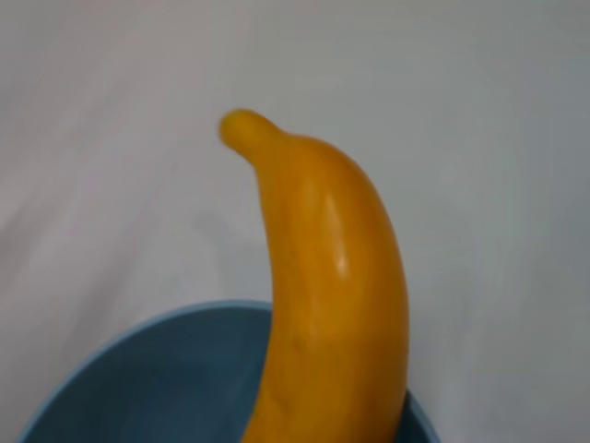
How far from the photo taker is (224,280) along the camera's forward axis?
0.29m

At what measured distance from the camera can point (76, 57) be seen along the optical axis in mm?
414

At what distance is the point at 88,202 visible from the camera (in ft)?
1.11

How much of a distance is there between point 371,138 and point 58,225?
0.19m

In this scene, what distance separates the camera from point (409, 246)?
0.906ft

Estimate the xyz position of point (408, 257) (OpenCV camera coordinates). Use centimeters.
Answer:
(5.3, 1.7, 27.3)

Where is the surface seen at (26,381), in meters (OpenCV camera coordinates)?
(-0.140, 0.081, 0.287)

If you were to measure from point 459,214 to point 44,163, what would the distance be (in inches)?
10.28

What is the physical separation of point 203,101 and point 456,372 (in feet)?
0.75

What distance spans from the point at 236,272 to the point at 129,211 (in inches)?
3.26

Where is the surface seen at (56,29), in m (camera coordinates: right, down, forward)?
(-0.190, -0.151, 0.438)

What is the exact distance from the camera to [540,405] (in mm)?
227

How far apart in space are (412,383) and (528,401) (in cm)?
4.6

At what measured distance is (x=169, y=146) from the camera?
0.35m

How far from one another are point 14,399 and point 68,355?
3.3cm

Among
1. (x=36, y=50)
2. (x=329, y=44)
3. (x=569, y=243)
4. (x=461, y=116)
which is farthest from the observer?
(x=36, y=50)

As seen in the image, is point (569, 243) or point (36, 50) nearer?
point (569, 243)

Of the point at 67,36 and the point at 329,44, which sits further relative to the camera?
the point at 67,36

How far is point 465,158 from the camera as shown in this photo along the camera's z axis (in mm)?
295

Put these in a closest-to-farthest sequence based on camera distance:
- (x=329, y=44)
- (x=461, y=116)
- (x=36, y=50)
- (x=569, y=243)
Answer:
(x=569, y=243) < (x=461, y=116) < (x=329, y=44) < (x=36, y=50)

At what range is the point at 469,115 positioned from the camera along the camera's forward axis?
0.31 metres

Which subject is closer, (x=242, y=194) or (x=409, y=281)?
(x=409, y=281)

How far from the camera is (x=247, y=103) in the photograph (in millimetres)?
352
